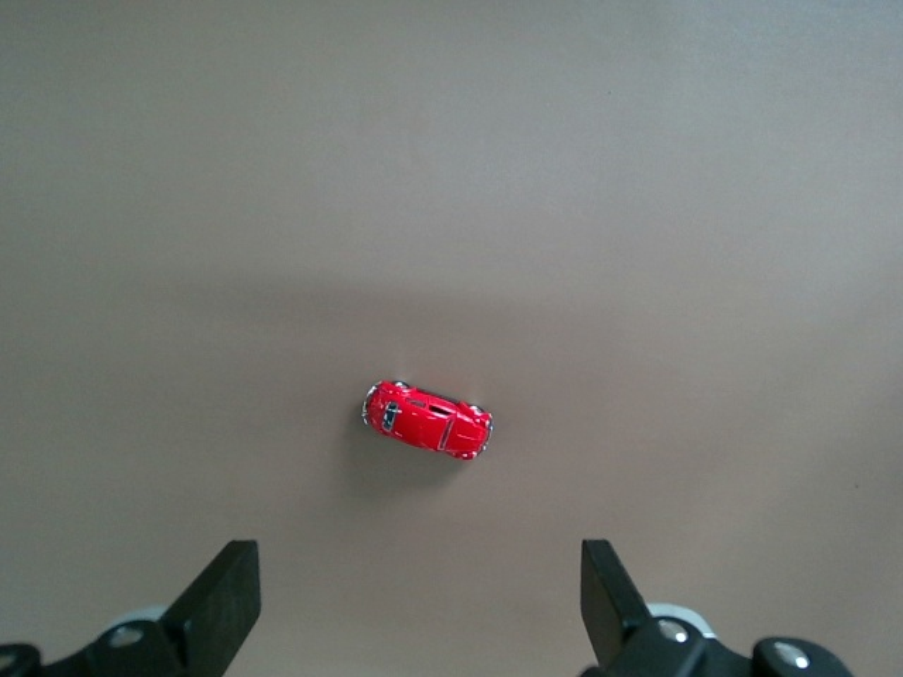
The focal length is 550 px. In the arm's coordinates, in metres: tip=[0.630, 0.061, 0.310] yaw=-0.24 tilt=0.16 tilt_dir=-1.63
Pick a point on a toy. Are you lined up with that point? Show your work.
Toy: pixel (425, 419)
Where the gripper would land: (432, 328)
Error right in the picture ≈ -0.008 m
Error up in the picture ≈ -0.070 m
Picture right, in the arm's axes = (cos(yaw), sin(yaw)) = (cos(-0.24), sin(-0.24)) = (0.971, -0.238)
Picture up, in the arm's axes = (-sin(yaw), cos(yaw)) = (0.238, 0.971)
Move = error right × picture right + error up × picture up = -0.008 × (0.971, -0.238) + (-0.070) × (0.238, 0.971) = (-0.024, -0.066) m
New position = tip + move = (0.630, 0.061) + (-0.024, -0.066) = (0.606, -0.005) m
Distance to move = √((-0.024)² + (-0.066)²) = 0.070 m
Lined up (within 0.02 m)? 0.070 ≥ 0.02, so no
